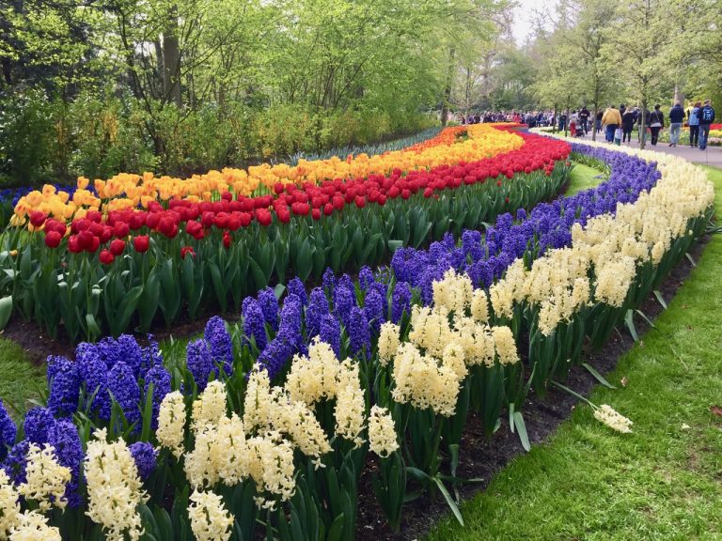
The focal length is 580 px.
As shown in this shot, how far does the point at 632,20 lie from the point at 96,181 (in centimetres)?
2313

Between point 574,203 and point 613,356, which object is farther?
point 574,203

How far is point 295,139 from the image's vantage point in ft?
45.3

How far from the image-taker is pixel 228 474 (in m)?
1.67

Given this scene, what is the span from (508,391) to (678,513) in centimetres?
91

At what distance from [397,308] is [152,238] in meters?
2.49

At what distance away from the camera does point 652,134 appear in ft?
74.1

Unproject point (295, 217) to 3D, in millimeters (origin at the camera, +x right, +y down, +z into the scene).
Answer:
(-652, -530, 5820)

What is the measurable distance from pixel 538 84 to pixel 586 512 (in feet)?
136

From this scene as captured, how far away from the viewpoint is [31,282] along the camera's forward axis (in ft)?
13.4

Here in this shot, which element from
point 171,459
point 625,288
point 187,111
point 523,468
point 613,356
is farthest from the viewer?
point 187,111

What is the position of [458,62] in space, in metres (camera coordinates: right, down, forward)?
(5.83, -12.49, 34.97)

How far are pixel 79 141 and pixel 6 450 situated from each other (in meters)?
8.02

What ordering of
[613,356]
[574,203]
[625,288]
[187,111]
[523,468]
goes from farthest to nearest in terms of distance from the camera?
[187,111] → [574,203] → [613,356] → [625,288] → [523,468]

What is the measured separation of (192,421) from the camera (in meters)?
2.19

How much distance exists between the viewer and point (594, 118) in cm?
2558

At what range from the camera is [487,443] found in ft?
9.84

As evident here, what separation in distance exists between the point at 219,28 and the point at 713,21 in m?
12.3

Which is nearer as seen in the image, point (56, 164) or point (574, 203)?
point (574, 203)

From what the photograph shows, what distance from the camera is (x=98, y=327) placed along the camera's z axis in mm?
3801

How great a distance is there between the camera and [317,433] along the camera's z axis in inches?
74.4

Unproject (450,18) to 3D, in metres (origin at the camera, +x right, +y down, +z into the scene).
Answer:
(4.21, -11.83, 27.33)

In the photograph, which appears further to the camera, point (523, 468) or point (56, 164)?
point (56, 164)
